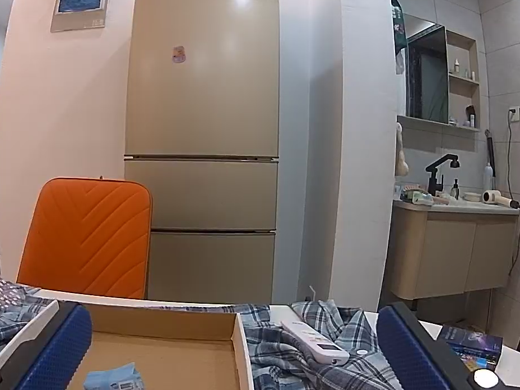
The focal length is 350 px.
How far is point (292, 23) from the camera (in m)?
1.579
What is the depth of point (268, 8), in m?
1.075
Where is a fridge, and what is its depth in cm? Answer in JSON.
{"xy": [202, 100], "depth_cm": 110.0}
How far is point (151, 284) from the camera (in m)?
1.160
